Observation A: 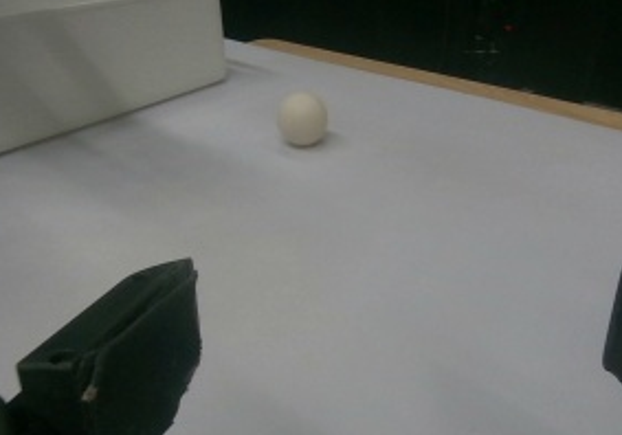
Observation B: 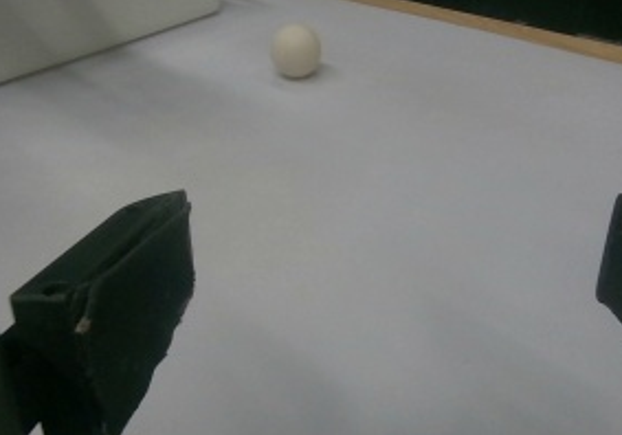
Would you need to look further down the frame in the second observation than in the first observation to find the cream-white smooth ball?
No.

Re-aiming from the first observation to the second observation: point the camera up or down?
Down.

